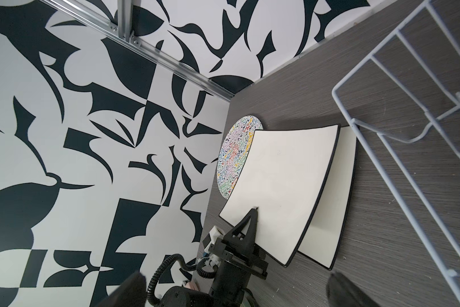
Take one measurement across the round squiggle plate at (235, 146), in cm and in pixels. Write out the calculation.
True size: about 24.9 cm
Edge pixels: (218, 185), (252, 115)
Size in the image = sqrt((252 - 218)^2 + (185 - 115)^2) = 78 px
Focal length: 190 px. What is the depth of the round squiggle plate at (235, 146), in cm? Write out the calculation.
Depth = focal length * true size / size in the image = 190 * 24.9 / 78 = 60.7 cm
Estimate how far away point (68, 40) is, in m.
0.551
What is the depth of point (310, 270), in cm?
32.9
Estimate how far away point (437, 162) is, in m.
0.229
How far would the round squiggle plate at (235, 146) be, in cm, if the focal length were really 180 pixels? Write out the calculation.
Depth = focal length * true size / size in the image = 180 * 24.9 / 78 = 57.5 cm
